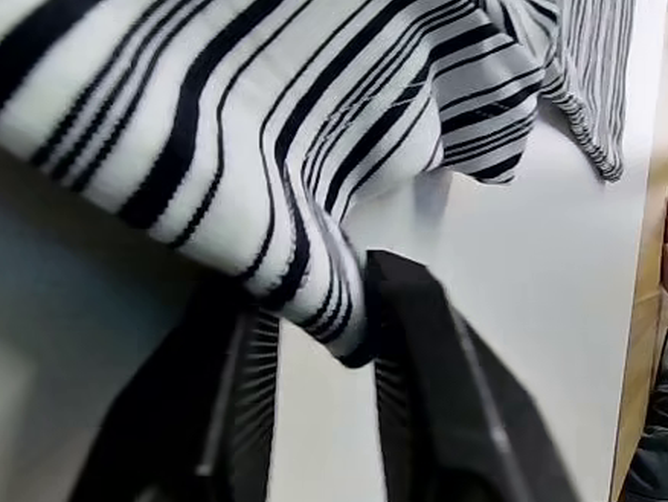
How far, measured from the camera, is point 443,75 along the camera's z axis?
118 millimetres

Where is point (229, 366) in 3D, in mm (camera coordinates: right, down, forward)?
(-14, 15, 62)

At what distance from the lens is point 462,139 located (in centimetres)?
13.0

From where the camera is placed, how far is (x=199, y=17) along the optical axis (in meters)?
0.066

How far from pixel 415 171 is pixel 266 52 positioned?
48 mm

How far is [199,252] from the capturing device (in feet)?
0.205

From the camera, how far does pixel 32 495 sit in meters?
0.070

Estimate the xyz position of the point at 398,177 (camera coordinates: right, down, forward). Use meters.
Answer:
(0.015, -0.017, 0.107)

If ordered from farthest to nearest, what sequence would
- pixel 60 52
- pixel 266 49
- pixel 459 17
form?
pixel 459 17 → pixel 266 49 → pixel 60 52

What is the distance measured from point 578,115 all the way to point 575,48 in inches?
1.53

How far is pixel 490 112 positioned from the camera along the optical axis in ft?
0.413

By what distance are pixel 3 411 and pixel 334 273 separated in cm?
5.1

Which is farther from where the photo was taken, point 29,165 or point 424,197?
point 424,197

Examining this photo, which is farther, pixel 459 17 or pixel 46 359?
pixel 459 17

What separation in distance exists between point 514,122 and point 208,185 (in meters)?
0.100

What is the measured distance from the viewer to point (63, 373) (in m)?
0.070

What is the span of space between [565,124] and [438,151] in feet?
0.558

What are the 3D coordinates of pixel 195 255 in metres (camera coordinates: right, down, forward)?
(-0.019, 0.001, 0.063)

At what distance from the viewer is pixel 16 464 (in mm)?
68

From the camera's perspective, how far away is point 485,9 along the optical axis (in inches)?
4.88

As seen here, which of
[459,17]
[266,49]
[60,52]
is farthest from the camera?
[459,17]

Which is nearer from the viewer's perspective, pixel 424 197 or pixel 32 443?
pixel 32 443

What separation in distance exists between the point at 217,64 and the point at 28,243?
1.46 inches
